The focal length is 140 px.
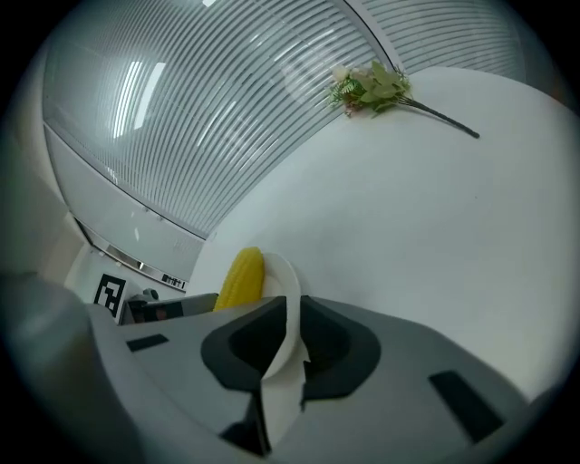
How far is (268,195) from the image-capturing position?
1.087ft

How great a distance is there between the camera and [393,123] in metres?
0.149

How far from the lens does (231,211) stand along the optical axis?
1.754 ft

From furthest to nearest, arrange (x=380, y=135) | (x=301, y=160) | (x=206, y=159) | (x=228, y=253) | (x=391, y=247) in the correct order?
(x=206, y=159)
(x=228, y=253)
(x=301, y=160)
(x=380, y=135)
(x=391, y=247)

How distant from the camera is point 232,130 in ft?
1.132

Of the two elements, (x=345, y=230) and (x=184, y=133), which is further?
(x=184, y=133)

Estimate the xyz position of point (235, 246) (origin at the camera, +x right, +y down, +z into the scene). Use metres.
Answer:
(-0.140, 0.041, 0.324)

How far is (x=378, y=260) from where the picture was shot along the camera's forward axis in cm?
10.0

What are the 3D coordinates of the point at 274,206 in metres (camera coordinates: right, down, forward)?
(-0.036, -0.050, 0.279)

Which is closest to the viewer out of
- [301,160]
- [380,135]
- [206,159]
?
[380,135]

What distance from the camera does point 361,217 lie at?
0.427 feet

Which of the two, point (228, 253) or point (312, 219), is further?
point (228, 253)

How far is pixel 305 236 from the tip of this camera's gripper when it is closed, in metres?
0.083

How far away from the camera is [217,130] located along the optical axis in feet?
1.112

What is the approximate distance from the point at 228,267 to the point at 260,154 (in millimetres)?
356

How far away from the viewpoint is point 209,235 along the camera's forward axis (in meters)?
0.688

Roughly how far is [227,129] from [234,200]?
0.278m

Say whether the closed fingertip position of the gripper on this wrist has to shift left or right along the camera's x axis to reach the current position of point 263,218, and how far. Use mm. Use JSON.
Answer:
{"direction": "left", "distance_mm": 53}

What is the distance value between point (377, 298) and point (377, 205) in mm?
87

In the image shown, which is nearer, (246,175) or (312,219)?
(312,219)

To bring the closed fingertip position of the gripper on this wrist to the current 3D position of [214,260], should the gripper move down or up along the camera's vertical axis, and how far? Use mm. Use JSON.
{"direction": "down", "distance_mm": 45}

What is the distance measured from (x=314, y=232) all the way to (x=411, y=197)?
0.364 feet

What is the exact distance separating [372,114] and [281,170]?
254 millimetres

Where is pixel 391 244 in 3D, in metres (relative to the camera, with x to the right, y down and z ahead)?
(0.082, 0.012, 0.098)

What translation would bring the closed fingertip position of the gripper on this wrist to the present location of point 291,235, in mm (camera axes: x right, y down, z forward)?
(7, -46, 88)

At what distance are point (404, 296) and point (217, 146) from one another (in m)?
0.545

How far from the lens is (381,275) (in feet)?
0.304
